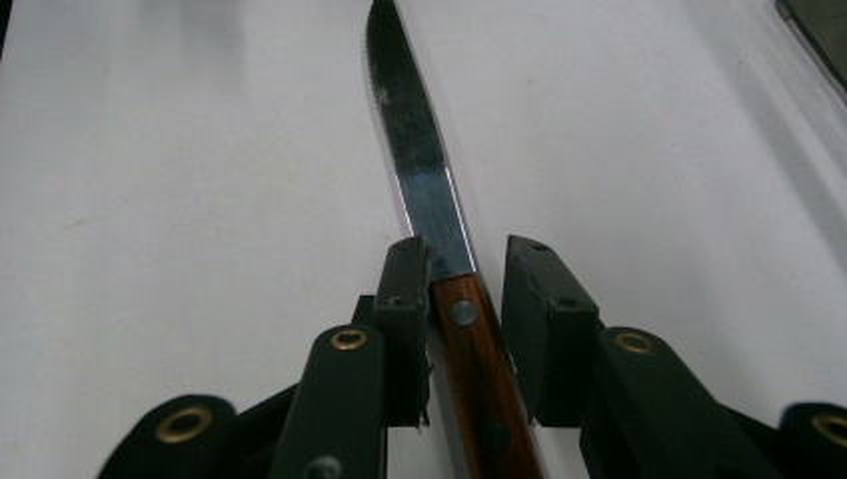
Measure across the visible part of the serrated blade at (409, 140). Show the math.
True size ≈ 1.3 cm
Opposite edges: (391, 145), (437, 133)
Apparent size = sqrt((437 - 391)^2 + (145 - 133)^2) = 48 px
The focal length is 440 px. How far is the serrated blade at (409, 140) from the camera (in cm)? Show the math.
Distance from the camera = focal length * true size / apparent size = 440 * 1.3 / 48 = 11.9 cm
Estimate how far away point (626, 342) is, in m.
0.065
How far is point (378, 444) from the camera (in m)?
0.048
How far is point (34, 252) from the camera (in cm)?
11.4
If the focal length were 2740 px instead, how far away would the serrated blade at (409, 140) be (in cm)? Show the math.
Distance from the camera = focal length * true size / apparent size = 2740 * 1.3 / 48 = 74.2 cm
